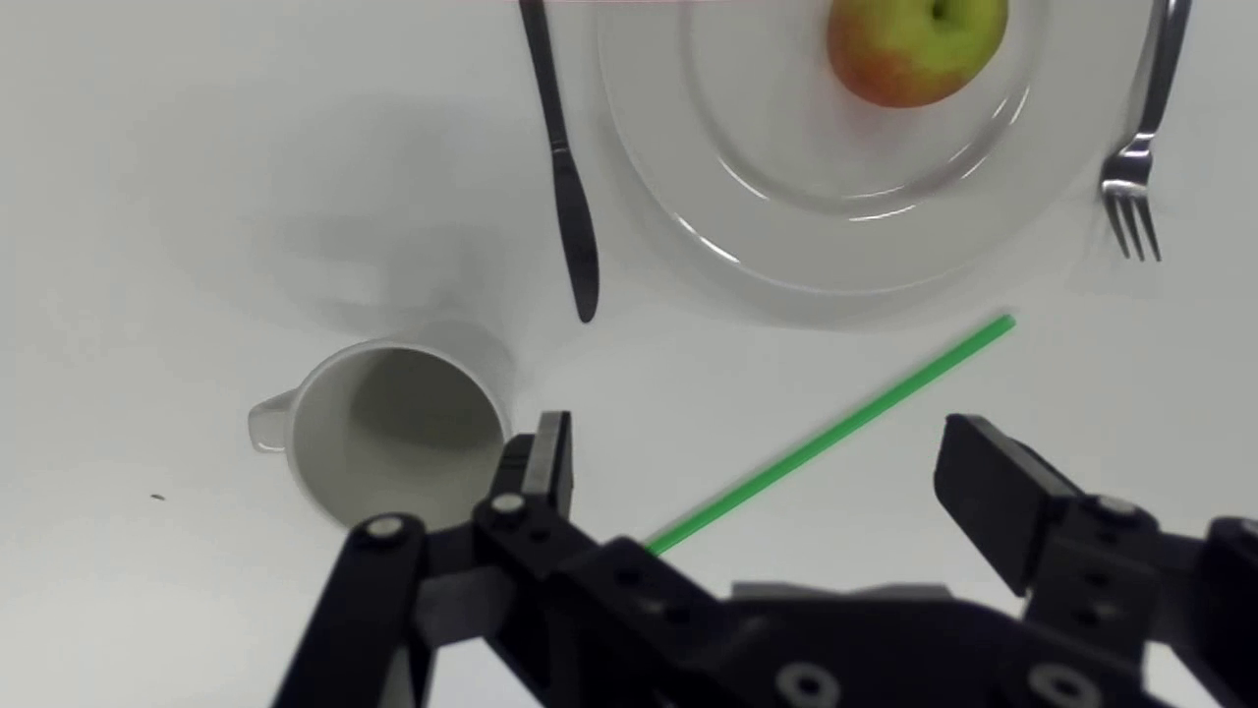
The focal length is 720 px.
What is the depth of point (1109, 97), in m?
0.350
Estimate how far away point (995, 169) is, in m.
0.356
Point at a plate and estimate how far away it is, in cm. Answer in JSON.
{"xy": [849, 195], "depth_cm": 35.8}
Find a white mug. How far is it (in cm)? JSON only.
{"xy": [390, 426], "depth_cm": 37.7}
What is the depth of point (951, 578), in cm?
42.3
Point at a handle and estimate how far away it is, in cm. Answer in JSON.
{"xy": [268, 414], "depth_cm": 37.5}
